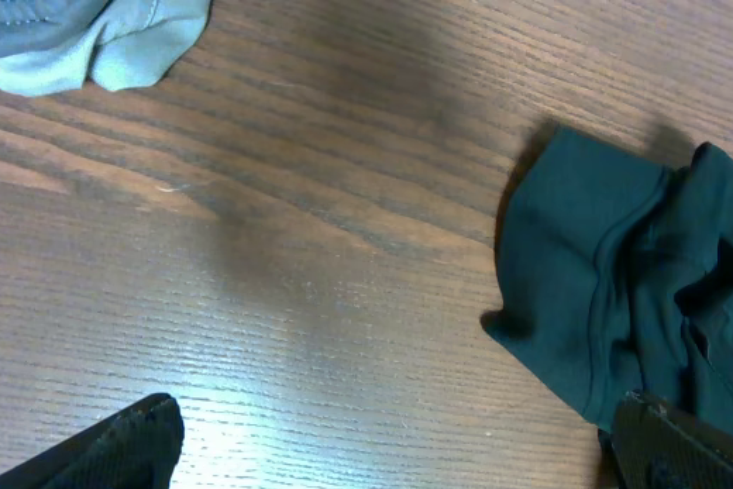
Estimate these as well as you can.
The side of the gripper that the black fabric near (667,302) is on is the right.
The arm's lateral step to align the jaws with the grey-olive garment near (144,33) is 4.2 inches to the left.
The forward distance from the fingertips along the gripper's pointing direction to the black fabric near (667,302) is 5.3 inches.
